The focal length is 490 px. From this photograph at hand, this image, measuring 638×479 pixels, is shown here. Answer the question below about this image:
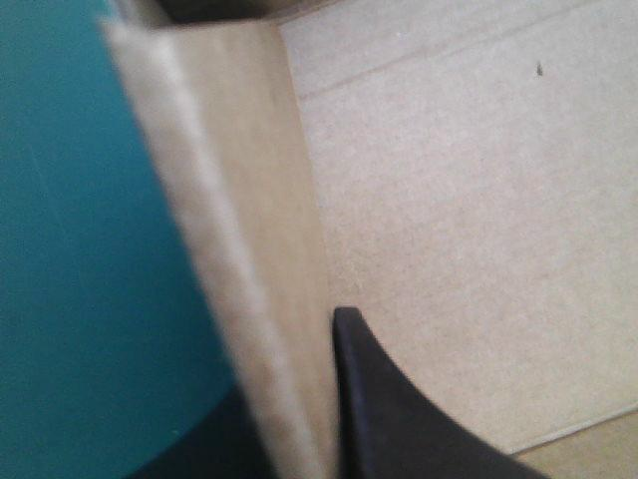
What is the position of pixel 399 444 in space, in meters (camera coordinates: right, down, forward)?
(0.011, 0.030, 0.065)

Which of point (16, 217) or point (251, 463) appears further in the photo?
point (16, 217)

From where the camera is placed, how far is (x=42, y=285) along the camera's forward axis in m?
0.192

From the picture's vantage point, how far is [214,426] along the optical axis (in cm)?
7.1

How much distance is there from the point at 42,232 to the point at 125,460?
0.094m

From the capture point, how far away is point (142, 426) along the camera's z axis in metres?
0.192

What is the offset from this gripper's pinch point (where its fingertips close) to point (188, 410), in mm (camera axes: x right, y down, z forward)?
(-52, 46, 77)

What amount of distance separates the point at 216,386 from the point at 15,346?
8.0 cm

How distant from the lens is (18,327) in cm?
19.4

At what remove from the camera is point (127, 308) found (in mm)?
194

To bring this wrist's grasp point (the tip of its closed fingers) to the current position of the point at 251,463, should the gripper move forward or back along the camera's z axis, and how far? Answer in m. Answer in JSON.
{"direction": "back", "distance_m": 0.059}

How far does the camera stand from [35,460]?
19.8 cm

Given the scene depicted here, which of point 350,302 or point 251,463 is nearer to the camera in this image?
point 251,463

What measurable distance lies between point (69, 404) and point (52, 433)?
0.048ft

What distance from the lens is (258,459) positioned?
0.203 ft

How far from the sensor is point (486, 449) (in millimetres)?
63

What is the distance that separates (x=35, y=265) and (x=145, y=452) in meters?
0.084

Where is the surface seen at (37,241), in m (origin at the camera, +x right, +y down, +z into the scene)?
(-0.105, 0.010, 0.189)

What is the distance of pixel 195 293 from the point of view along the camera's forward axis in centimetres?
19.3

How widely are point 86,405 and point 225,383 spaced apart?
0.172 feet

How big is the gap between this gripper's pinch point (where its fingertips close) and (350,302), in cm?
7.0

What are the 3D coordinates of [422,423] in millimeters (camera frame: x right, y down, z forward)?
(15, 29, 70)
